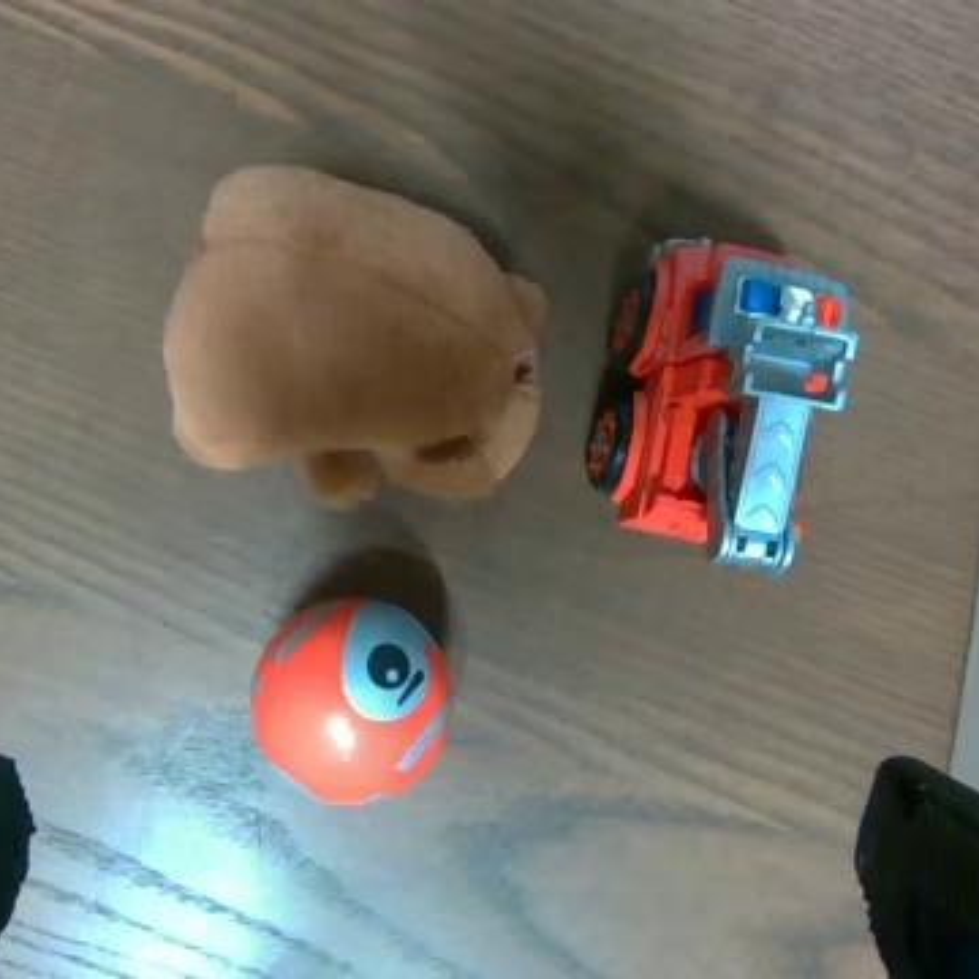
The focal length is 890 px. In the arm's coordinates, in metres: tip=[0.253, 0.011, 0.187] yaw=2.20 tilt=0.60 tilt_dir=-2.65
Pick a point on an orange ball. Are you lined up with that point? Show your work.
Orange ball: at (349, 697)
Going straight down, the gripper lands at: (374, 687)
Error right in the picture ≈ -0.005 m
Error up in the picture ≈ -0.002 m
Picture right, in the arm's axes = (cos(yaw), sin(yaw)) = (cos(2.20), sin(2.20)) = (-0.589, 0.808)
Picture up, in the arm's axes = (-sin(yaw), cos(yaw)) = (-0.808, -0.589)
Move = error right × picture right + error up × picture up = -0.005 × (-0.589, 0.808) + (-0.002) × (-0.808, -0.589) = (0.005, -0.003) m
Target = tip + move = (0.253, 0.011) + (0.005, -0.003) = (0.258, 0.008) m
Length of the move = √(0.005² + (-0.003)²) = 0.006 m
Lined up (within 0.02 m)? 0.006 < 0.02, so yes
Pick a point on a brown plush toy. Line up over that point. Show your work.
Brown plush toy: at (354, 324)
Going straight down, the gripper lands at: (374, 687)
Error right in the picture ≈ -0.007 m
Error up in the picture ≈ 0.089 m
Picture right, in the arm's axes = (cos(yaw), sin(yaw)) = (cos(2.20), sin(2.20)) = (-0.589, 0.808)
Picture up, in the arm's axes = (-sin(yaw), cos(yaw)) = (-0.808, -0.589)
Move = error right × picture right + error up × picture up = -0.007 × (-0.589, 0.808) + 0.089 × (-0.808, -0.589) = (-0.068, -0.058) m
Target = tip + move = (0.253, 0.011) + (-0.068, -0.058) = (0.185, -0.047) m
Length of the move = √((-0.068)² + (-0.058)²) = 0.089 m
Lined up before moving (within 0.02 m)? 0.089 ≥ 0.02, so no
